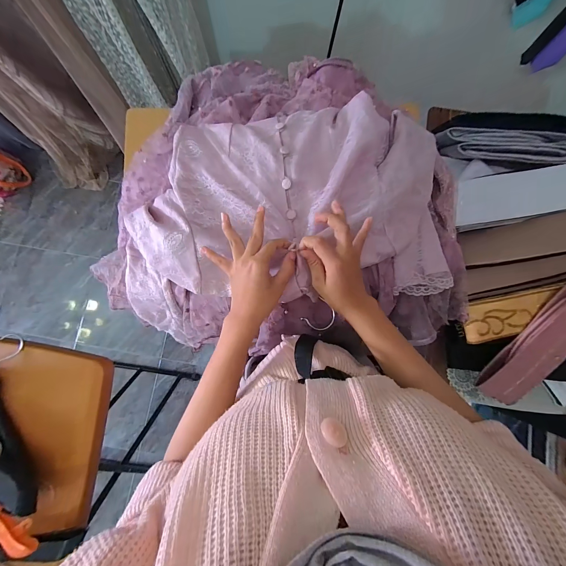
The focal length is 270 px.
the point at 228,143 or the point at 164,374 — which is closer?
the point at 228,143

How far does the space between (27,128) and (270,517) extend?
1719 millimetres

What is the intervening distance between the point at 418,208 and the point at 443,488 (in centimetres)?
40.5

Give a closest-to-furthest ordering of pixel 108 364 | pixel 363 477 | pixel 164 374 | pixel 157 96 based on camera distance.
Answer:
pixel 363 477 < pixel 108 364 < pixel 157 96 < pixel 164 374

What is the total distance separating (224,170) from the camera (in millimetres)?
407

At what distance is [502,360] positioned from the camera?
536 mm

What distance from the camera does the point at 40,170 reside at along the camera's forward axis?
1.43m

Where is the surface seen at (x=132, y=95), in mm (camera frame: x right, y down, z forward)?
(-577, -718, 1026)

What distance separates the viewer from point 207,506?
15.8 centimetres

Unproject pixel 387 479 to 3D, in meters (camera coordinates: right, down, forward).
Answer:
(0.063, 0.118, 0.161)

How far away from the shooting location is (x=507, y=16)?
71.6 centimetres

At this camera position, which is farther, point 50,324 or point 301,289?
point 50,324

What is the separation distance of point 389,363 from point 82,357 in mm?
579

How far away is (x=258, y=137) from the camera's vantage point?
397 mm

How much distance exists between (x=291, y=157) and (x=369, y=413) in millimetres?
347

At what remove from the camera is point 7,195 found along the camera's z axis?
138.3 cm

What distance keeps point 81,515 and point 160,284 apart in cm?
48.6

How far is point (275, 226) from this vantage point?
39.1cm

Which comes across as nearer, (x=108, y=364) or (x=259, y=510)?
(x=259, y=510)

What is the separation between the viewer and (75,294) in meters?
1.32

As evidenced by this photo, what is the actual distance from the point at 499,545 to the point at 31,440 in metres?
0.74

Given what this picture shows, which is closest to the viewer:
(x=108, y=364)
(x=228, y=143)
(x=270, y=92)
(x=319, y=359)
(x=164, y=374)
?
(x=319, y=359)

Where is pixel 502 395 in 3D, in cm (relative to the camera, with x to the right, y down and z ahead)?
(45.5, 23.4, 55.5)
